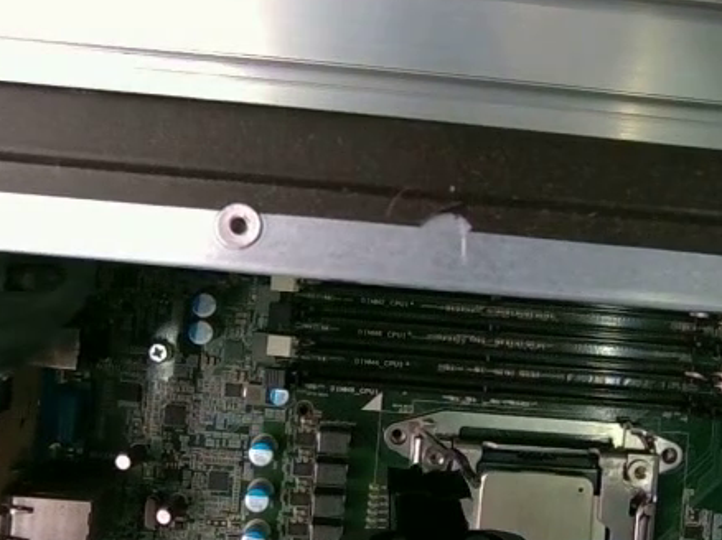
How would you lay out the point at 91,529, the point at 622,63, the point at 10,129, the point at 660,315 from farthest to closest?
the point at 622,63 → the point at 660,315 → the point at 91,529 → the point at 10,129

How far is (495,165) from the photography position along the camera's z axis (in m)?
0.071

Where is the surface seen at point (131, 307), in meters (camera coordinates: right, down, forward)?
(-0.077, 0.012, 0.221)

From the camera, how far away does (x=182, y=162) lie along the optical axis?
7.1 cm

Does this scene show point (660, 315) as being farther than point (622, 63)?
No

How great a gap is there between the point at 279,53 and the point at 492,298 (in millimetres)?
122

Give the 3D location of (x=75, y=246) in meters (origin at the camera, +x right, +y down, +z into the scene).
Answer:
(-0.032, -0.003, 0.073)

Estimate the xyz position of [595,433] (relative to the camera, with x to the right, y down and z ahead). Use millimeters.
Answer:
(80, 56, 220)

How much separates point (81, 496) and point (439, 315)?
12.2 cm

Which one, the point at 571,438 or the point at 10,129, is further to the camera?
the point at 571,438

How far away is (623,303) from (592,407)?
0.161 m

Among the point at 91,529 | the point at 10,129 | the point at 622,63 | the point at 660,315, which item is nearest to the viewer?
the point at 10,129

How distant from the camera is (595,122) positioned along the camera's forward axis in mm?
247

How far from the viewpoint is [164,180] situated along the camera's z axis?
0.237 feet

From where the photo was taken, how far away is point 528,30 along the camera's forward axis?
245mm

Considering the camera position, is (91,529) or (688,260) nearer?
(688,260)

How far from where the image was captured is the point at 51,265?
0.148 m

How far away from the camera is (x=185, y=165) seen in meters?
0.071

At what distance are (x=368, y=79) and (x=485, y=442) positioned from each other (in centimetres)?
13.9

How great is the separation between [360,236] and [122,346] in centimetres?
17.1

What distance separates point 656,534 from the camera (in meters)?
0.223

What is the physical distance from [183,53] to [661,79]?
18.4cm

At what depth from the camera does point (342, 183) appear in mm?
72
